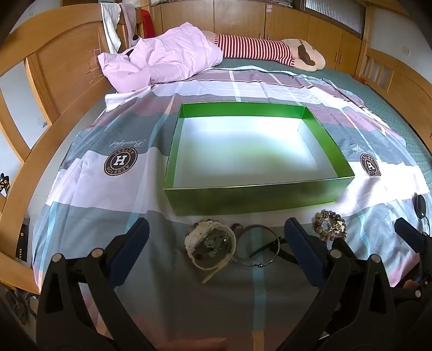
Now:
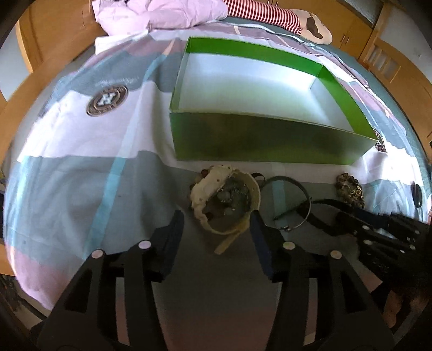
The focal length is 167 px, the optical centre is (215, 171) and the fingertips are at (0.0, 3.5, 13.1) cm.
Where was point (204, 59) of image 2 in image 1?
[197, 122]
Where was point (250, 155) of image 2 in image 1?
[234, 209]
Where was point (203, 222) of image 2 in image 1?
[193, 261]
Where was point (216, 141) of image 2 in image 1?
[204, 203]
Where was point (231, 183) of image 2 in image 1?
[215, 233]
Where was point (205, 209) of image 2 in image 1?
[194, 252]
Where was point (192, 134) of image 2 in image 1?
[182, 201]
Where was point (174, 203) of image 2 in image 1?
[173, 247]
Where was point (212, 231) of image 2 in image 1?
[199, 267]
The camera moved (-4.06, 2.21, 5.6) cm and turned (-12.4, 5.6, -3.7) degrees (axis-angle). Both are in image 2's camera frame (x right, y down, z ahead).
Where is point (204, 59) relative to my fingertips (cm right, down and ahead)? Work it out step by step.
Match in image 1: (197, 122)
Lens distortion: too large to triangulate
Depth by eye ≈ 24.5 cm
Right of the camera ≈ -2.1 cm
Down from the camera ≈ -19.8 cm
Offset = (right, down, depth) − fingertips = (-2.1, -19.8, 24.5) − (0.0, 3.5, 13.1) = (-2.1, -23.3, 11.4) cm
Would the fingertips close on that exact spot? no
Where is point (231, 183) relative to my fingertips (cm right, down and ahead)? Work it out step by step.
Match in image 1: (215, 233)
Lens distortion: small
Corrected for the turn = (215, 233) rotated by (12.4, -5.6, 3.7) degrees = (196, 194)
Disparity in x = 196 − 231 = -35 px
Pixels from centre = 196 − 215 = -19 px
Depth = (focal length × move right − pixels from centre × move ahead) ÷ disparity = (167 × (-4.06) − (-19) × 5.6) ÷ (-35) = (-678.02 − (-106.4)) ÷ (-35) = -571.62 ÷ (-35) = 16.3 cm
Right of the camera = (x − centre x) × depth ÷ focal length = (231 − 215) × 16.3 ÷ 167 = 1.6 cm
Down from the camera = (y − centre y) × depth ÷ focal length = (183 − 171) × 16.3 ÷ 167 = 1.2 cm
Offset = (right, down, depth) − fingertips = (1.6, 1.2, 16.3) − (0.0, 3.5, 13.1) = (1.6, -2.3, 3.2) cm
Would the fingertips close on that exact spot? no
